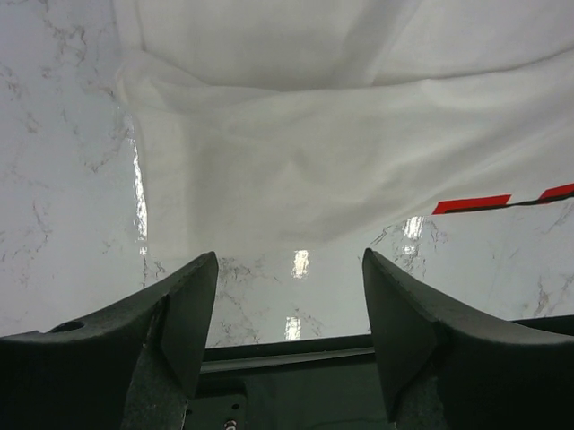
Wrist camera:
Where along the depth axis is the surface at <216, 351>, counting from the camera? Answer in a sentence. That's 29.6 centimetres.
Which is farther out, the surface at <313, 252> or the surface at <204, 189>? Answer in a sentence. My answer is the surface at <313, 252>.
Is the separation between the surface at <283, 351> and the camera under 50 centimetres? Yes
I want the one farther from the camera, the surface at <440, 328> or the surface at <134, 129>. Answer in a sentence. The surface at <134, 129> is deeper.
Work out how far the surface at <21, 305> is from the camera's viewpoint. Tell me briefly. About 24.3 centimetres from the camera.
